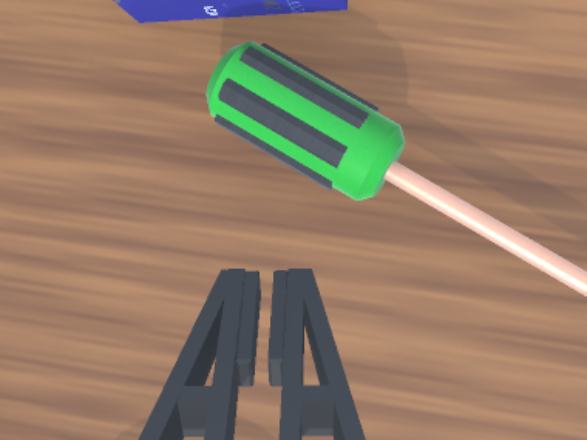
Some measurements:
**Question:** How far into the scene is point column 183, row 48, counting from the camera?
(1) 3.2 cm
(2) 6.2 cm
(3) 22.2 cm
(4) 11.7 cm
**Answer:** 3

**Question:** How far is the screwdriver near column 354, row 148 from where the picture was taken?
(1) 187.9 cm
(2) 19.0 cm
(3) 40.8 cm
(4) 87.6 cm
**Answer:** 2

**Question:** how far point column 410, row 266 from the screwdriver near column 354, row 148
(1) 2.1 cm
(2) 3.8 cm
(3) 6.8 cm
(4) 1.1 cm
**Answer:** 2

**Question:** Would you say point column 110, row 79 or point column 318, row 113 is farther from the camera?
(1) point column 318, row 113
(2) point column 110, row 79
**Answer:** 2

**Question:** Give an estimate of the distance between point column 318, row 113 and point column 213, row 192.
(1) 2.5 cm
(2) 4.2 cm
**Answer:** 2

